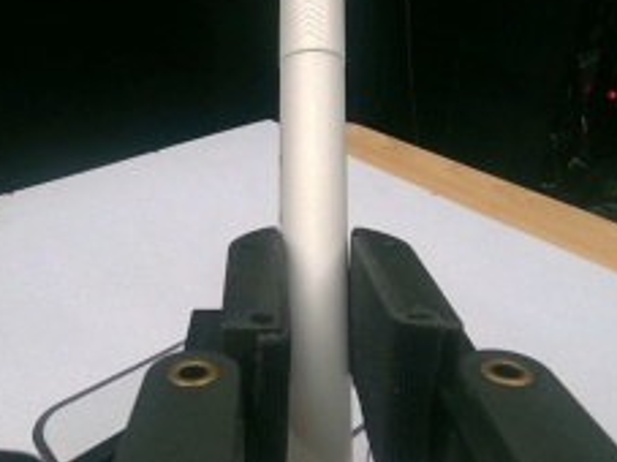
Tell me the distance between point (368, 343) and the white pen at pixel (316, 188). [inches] Estimated: 1.0 inches.
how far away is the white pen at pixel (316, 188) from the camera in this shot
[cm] Depth: 9.0 centimeters.
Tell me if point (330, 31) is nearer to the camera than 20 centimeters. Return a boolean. true
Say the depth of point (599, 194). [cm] Close to 197.4 centimeters.
